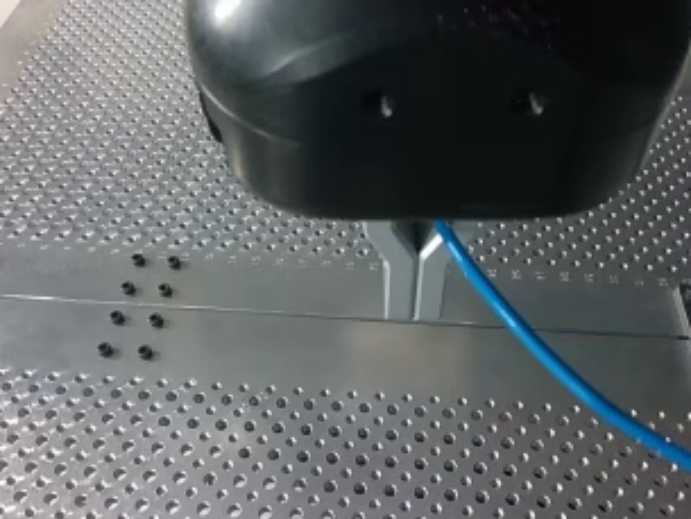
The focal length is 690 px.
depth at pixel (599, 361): 516mm
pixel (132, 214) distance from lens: 619mm
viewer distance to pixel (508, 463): 463mm
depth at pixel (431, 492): 450mm
